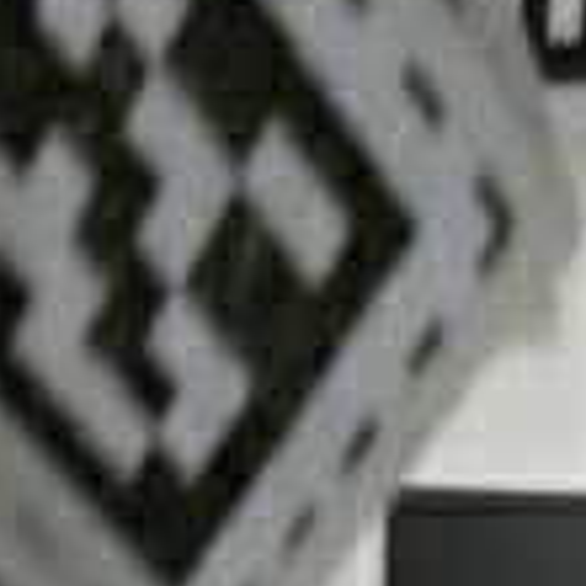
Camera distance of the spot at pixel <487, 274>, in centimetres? roughly 4.1 cm
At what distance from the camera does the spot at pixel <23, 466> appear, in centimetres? roughly 4.6 cm
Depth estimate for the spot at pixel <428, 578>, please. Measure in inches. roughly 8.7 in
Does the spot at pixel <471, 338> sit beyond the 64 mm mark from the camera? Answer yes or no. no
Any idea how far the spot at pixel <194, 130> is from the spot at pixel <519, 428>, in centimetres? roughly 13.8 cm
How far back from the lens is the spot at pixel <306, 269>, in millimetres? roughly 41 mm
